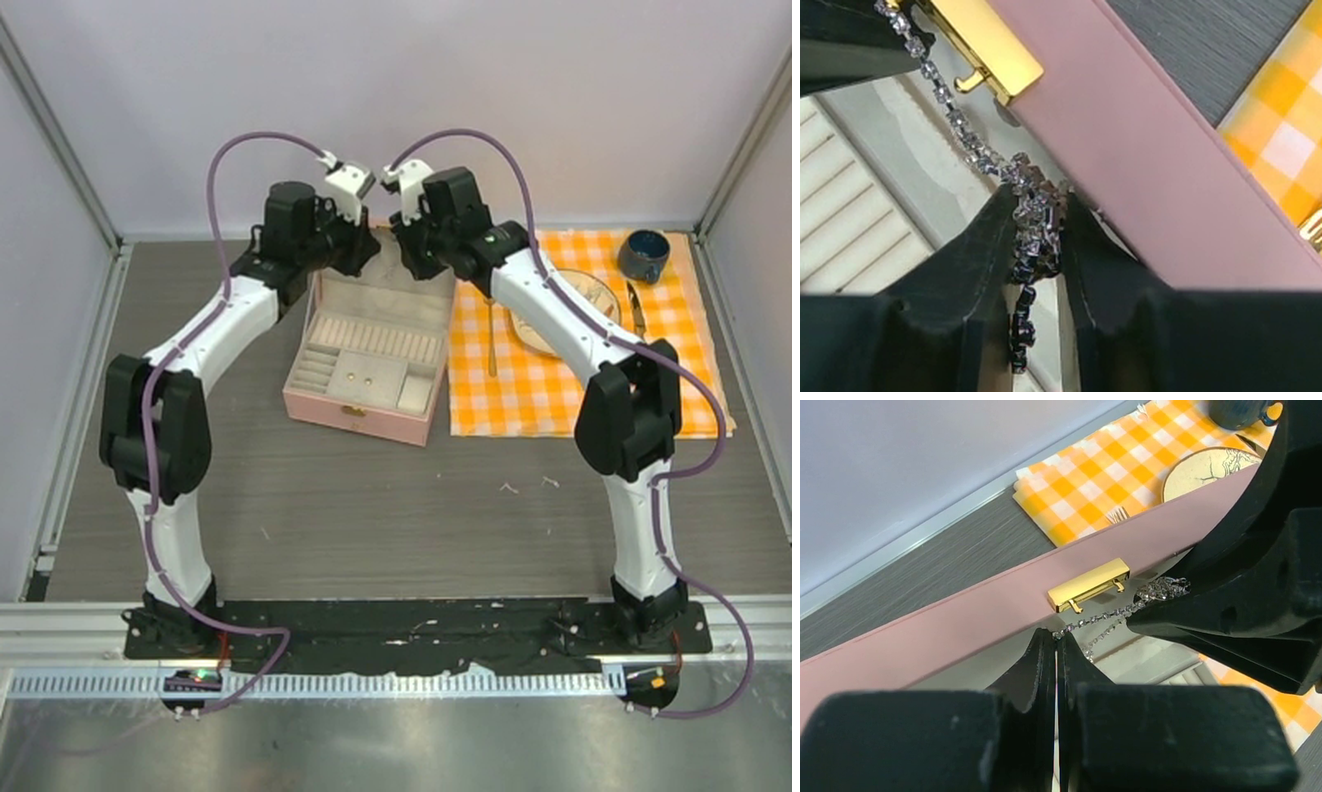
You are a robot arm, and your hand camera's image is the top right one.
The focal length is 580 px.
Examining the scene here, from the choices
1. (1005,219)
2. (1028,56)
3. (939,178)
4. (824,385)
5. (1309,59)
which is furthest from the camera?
(1309,59)

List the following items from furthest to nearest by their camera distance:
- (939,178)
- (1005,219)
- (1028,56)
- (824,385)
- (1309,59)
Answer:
(1309,59), (939,178), (1005,219), (1028,56), (824,385)

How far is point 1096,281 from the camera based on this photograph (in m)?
0.088

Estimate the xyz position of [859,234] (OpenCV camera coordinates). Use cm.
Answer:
(-9.1, 1.7, 26.4)

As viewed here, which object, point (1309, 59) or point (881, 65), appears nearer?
point (881, 65)

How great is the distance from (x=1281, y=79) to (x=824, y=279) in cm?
26.9

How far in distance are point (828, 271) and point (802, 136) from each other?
62mm

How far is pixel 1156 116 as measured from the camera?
99 millimetres

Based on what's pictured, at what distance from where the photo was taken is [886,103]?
0.250m

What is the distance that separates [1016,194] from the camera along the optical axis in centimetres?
12.2

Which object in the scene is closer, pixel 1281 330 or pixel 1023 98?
pixel 1281 330

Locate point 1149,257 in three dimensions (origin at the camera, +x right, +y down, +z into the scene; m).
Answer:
(0.015, 0.010, 0.098)

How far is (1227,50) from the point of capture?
13.44 inches

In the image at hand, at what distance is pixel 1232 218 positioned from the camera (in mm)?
100

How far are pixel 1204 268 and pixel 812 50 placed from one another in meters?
0.078

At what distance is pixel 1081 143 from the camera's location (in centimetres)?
9.7

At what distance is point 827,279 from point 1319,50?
295mm

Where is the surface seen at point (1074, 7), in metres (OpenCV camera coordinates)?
(0.002, -0.033, 0.098)

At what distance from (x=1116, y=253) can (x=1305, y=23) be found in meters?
0.297

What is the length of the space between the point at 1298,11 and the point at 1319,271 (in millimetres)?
291

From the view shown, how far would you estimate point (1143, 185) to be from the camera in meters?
0.098

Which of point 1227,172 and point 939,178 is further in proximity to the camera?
point 939,178

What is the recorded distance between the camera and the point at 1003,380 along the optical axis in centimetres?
10.1
